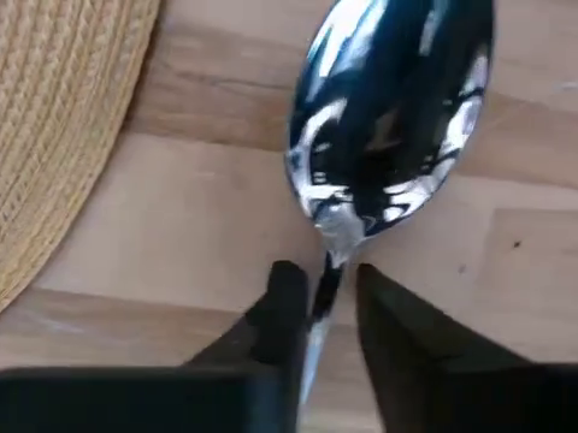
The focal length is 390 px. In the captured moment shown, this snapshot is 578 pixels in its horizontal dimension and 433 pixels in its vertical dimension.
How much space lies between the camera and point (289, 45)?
0.296ft

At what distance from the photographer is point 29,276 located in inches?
4.05

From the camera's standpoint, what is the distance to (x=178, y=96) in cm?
9.2

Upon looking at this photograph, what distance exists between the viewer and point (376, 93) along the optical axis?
0.255 ft

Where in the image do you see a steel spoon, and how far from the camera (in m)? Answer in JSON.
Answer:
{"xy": [391, 108], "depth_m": 0.079}

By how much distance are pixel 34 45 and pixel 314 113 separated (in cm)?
6.7

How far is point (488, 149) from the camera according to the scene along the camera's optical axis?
95 millimetres

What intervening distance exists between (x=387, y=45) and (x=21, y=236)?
0.324 ft

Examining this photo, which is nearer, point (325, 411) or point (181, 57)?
point (181, 57)

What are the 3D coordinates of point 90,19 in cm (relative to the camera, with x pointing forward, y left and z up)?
(8.9, 4.5, 4.4)

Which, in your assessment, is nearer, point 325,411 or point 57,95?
point 57,95

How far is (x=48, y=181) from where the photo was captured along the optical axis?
0.10 meters

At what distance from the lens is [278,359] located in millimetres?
58

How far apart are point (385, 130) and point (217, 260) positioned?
5.3 cm

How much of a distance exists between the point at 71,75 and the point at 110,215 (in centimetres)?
3.4

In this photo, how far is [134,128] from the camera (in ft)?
0.31

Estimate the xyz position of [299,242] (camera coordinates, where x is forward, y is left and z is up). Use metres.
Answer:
(0.101, -0.003, -0.007)
